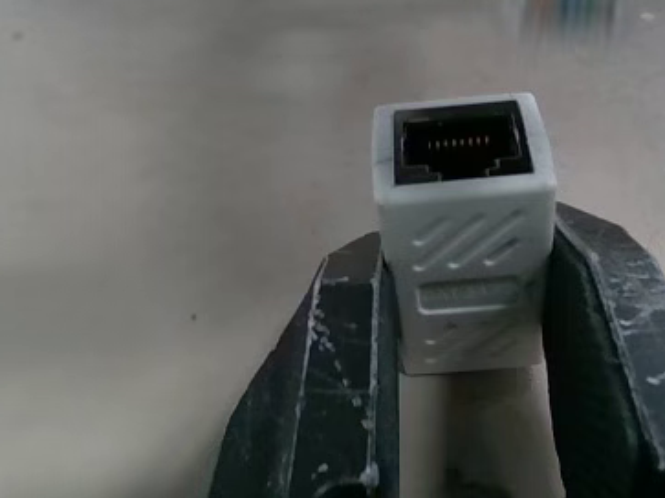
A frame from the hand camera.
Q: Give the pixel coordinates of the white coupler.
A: <464, 224>
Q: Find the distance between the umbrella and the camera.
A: not found
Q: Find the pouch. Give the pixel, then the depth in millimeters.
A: not visible
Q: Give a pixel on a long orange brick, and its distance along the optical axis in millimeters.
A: not found
